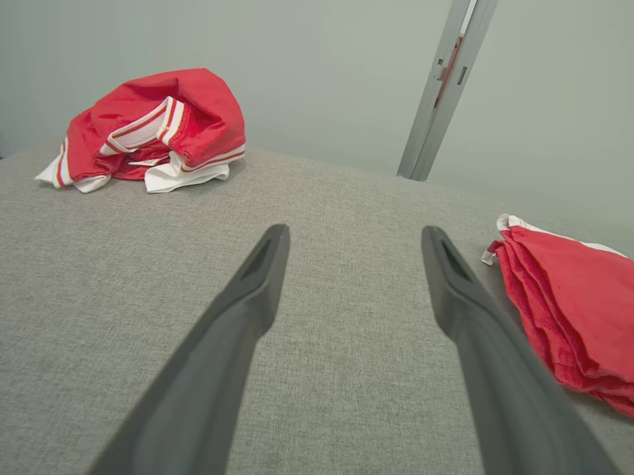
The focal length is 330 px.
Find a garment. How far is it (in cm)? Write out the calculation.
Position in the image: (157, 134)
Opposite edges: (58, 155), (242, 115)
Apparent size = √((242 − 58)² + (155 − 115)²) = 188 px
Actual size ≈ 18.0 cm
Distance from the camera = focal length × actual size ÷ apparent size = 330 × 18.0 ÷ 188 = 31.6 cm
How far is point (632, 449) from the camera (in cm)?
20.0
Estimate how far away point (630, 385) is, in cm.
20.3
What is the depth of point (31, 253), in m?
0.227
